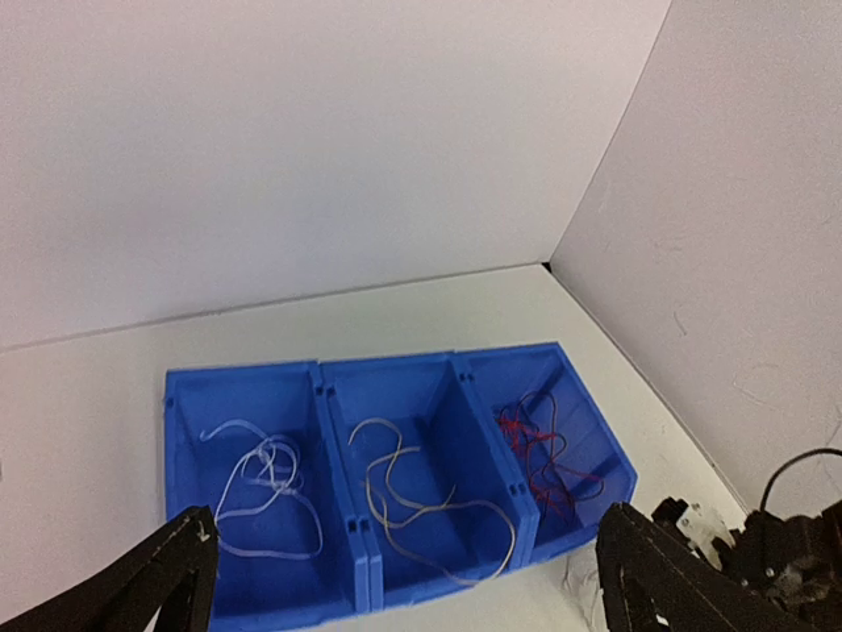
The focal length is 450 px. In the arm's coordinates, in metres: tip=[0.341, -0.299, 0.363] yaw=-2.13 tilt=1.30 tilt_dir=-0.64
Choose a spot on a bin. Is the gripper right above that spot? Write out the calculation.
Bin: at (336, 507)
Going straight down, the gripper lands: below the picture
Error right in the picture ~ 0.012 m
Error up in the picture ~ 0.115 m
Picture right, in the arm's axes = (cos(yaw), sin(yaw)) = (cos(-2.13), sin(-2.13)) = (-0.531, -0.848)
Picture up, in the arm's axes = (-sin(yaw), cos(yaw)) = (0.848, -0.531)
Move = error right * picture right + error up * picture up = 0.012 * (-0.531, -0.848) + 0.115 * (0.848, -0.531) = (0.091, -0.071) m
New position = tip + move = (0.341, -0.299) + (0.091, -0.071) = (0.432, -0.370) m
Distance to move = sqrt(0.091**2 + (-0.071)**2) = 0.115 m
Lined up (within 0.02 m)? 0.115 >= 0.02, so no
